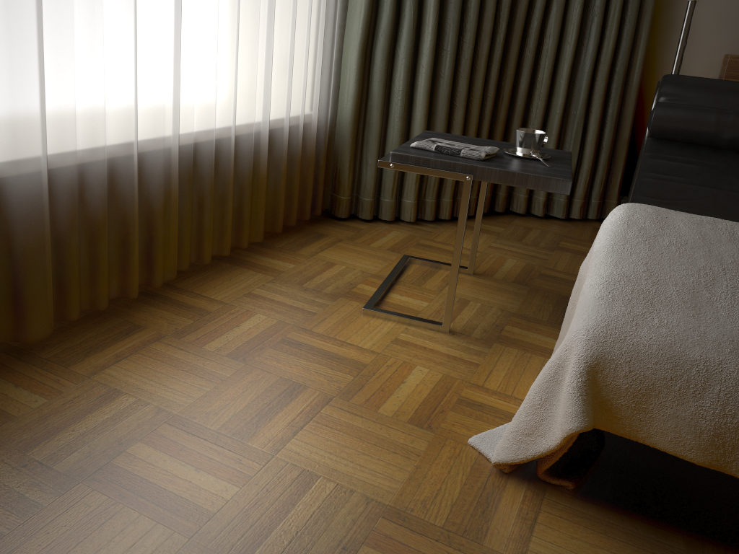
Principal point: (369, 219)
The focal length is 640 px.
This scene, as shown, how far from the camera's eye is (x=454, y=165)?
1817mm

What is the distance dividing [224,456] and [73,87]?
0.93 m

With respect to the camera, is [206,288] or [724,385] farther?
[206,288]

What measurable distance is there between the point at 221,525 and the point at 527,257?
1.84 m

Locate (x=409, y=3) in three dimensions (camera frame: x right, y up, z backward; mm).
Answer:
(166, 894, -2641)

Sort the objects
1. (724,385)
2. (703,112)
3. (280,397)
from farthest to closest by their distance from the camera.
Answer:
(703,112) → (280,397) → (724,385)

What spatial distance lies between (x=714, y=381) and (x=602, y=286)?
27cm

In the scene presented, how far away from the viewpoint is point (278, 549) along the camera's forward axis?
1.09 metres

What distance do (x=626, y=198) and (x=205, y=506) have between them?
6.12 ft

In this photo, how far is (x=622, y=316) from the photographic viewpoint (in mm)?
1225

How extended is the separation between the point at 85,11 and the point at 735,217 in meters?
2.00

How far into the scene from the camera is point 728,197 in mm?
2118

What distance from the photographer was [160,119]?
1.79m

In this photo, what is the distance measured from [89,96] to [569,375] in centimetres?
129

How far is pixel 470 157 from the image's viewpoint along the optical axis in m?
1.87

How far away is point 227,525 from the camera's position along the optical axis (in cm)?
113

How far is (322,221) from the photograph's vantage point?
2855 millimetres

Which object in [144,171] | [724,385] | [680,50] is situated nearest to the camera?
[724,385]

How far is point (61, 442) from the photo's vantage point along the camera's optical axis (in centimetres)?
129

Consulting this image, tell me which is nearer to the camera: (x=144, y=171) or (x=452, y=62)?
(x=144, y=171)

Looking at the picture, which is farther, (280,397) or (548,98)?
(548,98)

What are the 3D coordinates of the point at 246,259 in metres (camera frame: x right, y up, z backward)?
(-0.45, -0.15, -2.34)

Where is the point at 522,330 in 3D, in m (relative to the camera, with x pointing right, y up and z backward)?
(0.48, -0.35, -2.00)
